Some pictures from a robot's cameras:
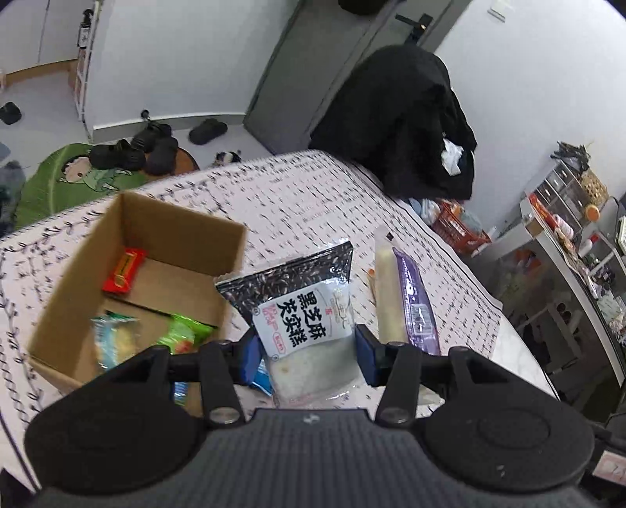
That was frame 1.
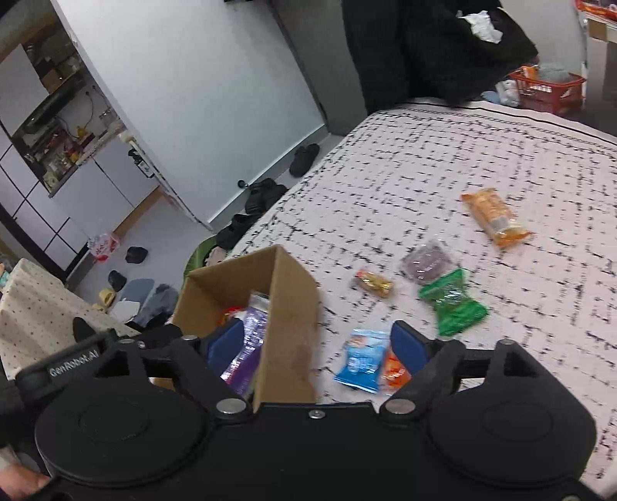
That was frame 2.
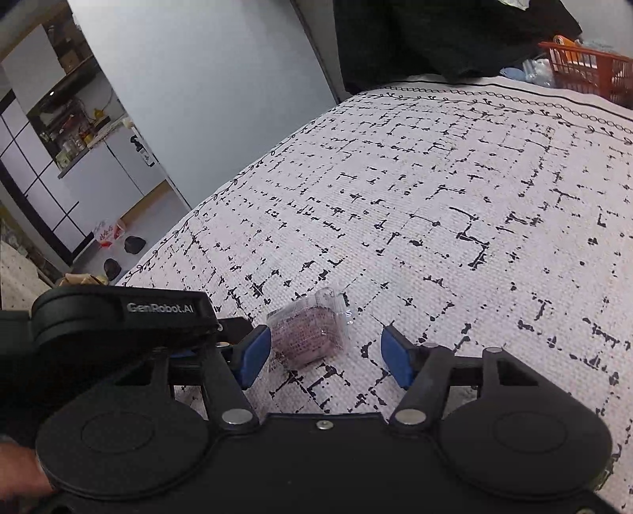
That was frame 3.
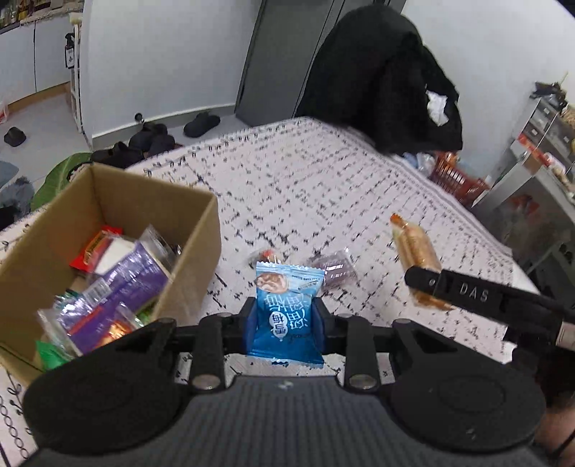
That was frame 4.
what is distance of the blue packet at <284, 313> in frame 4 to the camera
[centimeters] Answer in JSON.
{"estimate_cm": 14.1}
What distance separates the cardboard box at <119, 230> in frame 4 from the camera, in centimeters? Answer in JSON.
{"estimate_cm": 25.7}
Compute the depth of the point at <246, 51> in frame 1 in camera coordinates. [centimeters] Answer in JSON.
{"estimate_cm": 118.3}
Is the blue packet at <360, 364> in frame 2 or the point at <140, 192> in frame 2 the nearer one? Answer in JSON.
{"estimate": "blue packet at <360, 364> in frame 2"}
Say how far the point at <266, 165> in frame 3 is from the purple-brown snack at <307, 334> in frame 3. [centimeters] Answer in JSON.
{"estimate_cm": 30.0}
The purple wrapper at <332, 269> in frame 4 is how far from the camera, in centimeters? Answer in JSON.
{"estimate_cm": 29.6}
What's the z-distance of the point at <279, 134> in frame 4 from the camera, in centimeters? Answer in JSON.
{"estimate_cm": 50.9}
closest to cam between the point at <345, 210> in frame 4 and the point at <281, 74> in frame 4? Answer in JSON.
{"estimate": "point at <345, 210> in frame 4"}
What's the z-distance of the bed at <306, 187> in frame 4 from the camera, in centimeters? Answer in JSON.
{"estimate_cm": 41.7}
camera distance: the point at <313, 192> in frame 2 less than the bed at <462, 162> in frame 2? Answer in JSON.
{"estimate": false}
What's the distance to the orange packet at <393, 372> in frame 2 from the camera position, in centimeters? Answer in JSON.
{"estimate_cm": 24.5}
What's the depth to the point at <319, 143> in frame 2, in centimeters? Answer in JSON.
{"estimate_cm": 165.4}
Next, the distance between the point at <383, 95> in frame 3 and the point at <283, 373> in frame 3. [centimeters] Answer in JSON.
{"estimate_cm": 41.9}
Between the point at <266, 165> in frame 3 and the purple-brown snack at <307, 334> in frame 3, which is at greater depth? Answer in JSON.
{"estimate": "point at <266, 165> in frame 3"}
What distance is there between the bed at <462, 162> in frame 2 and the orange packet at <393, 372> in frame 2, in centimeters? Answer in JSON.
{"estimate_cm": 33.9}
